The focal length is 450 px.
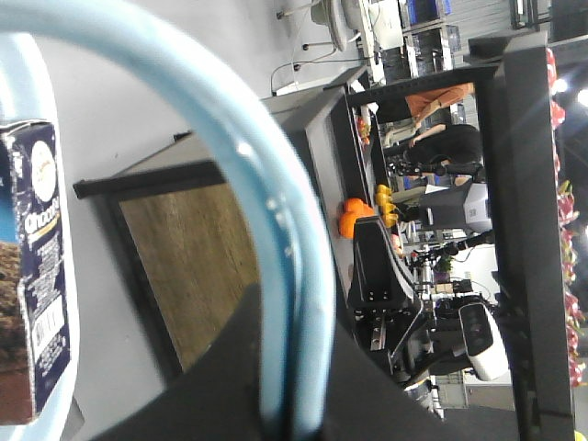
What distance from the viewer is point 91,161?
4.154 feet

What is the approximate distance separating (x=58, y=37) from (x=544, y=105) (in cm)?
135.4

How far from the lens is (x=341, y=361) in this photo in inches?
3.22

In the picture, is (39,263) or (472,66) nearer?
(39,263)

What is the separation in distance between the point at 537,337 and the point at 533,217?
1.412 feet

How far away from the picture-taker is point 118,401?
4.522 ft

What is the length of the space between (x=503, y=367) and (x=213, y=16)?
237.2 centimetres

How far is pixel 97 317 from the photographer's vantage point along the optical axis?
1.354 metres

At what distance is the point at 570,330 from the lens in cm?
142.8

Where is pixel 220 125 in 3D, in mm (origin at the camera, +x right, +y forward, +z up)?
(-11, 82, 14)

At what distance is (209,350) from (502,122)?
1.555m

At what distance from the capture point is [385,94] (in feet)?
5.443

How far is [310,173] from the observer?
3.593 feet

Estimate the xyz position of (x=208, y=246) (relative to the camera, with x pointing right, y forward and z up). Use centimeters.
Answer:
(-21.3, 129.0, -13.3)

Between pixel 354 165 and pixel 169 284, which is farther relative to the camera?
pixel 354 165

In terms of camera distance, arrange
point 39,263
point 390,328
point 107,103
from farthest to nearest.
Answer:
point 107,103
point 390,328
point 39,263

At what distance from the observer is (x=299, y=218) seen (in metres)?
0.074

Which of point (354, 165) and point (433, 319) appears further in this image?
point (354, 165)

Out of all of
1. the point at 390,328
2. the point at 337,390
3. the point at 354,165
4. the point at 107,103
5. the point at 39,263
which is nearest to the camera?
the point at 337,390

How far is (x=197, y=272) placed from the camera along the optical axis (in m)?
1.333

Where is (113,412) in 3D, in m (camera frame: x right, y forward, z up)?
(-0.501, 1.352, -0.628)

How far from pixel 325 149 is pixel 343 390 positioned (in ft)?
4.657

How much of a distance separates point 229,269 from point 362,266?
939 mm
